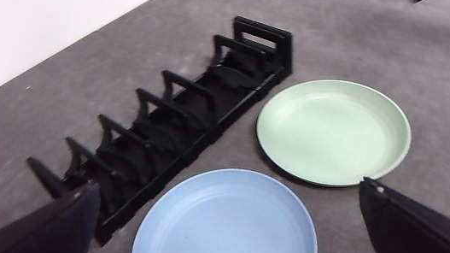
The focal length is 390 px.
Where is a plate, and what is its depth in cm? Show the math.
Position in the image: (225, 248)
Edges: (133, 244), (316, 244)
Apparent span = 316 − 133 = 183 px
True span ≈ 20.0 cm
Distance = focal length × true span / apparent span = 390 × 20.0 / 183 = 42.6 cm
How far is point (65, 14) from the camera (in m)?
0.783
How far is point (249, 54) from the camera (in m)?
0.607
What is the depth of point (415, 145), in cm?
51.4
